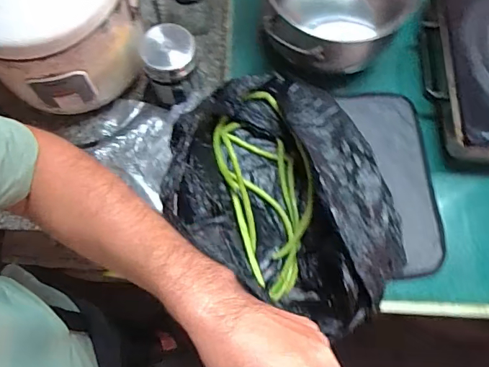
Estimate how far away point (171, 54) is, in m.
0.62
